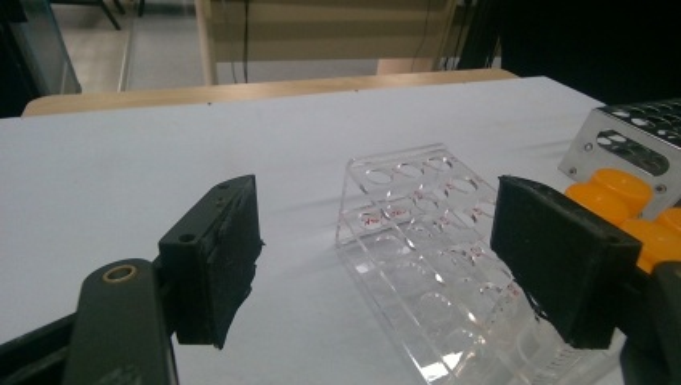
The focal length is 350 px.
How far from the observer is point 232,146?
0.350 m

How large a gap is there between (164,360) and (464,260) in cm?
15.0

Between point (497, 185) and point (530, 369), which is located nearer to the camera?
point (530, 369)

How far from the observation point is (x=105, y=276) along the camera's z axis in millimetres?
62

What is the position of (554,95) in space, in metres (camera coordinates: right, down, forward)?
(0.358, -0.162, 0.576)

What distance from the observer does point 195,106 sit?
408 millimetres

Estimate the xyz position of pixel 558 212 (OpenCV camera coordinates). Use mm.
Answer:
(49, 4, 78)

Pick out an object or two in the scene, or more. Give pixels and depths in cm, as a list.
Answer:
- orange caps [615,188]: 13.3 cm

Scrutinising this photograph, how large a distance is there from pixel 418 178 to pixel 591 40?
1.283 metres

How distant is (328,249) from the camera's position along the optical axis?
0.255m

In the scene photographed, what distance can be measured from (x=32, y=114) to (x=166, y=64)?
2.209 meters

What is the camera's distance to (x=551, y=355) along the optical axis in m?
0.130

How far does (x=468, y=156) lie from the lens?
15.16 inches

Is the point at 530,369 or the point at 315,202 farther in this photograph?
the point at 315,202

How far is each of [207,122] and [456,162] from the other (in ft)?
0.898

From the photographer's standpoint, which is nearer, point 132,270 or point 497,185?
point 132,270

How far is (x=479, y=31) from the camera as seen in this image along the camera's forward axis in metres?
1.445

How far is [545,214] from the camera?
0.082m
